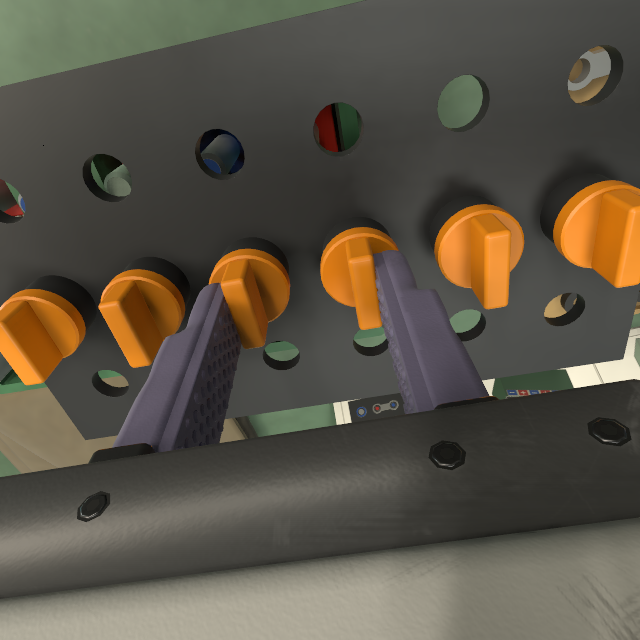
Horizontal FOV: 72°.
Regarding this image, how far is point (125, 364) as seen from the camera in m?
0.20

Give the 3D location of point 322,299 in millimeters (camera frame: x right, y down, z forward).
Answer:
(1, -8, 180)

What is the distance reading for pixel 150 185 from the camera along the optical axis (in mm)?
154

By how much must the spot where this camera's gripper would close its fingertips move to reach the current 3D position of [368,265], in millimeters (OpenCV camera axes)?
(20, -7, -19)

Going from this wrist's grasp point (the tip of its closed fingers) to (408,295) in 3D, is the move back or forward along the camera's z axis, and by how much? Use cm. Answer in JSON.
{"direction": "back", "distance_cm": 3.6}

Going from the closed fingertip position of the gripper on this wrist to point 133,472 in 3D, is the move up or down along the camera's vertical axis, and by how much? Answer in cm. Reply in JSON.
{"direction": "down", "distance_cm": 3.3}

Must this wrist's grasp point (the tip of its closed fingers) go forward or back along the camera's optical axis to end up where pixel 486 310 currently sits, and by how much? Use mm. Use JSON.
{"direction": "forward", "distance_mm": 32}

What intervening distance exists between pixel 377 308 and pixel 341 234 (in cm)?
2.9

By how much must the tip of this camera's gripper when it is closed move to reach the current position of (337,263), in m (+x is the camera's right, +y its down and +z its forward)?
(0.011, -0.010, -0.002)

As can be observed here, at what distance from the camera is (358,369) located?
0.659 ft

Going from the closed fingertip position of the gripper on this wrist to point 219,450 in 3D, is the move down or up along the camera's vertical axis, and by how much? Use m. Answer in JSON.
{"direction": "down", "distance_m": 0.030}

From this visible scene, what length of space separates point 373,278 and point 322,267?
0.075ft

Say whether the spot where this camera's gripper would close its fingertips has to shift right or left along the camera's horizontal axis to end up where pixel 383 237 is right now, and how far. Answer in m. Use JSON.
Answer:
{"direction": "right", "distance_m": 0.026}

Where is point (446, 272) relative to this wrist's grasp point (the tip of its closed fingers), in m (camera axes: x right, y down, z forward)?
(0.049, -0.007, 0.001)

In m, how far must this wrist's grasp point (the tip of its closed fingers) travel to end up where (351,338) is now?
0.05

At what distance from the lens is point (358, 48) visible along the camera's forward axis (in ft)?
0.43

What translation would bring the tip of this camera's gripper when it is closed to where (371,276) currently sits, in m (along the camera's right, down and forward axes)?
(0.021, -0.004, -0.017)

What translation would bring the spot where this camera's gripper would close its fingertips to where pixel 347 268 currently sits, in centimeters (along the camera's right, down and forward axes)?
(1.5, -0.8, -0.1)

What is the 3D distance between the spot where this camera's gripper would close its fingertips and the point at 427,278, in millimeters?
54

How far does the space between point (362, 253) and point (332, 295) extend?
0.03 metres
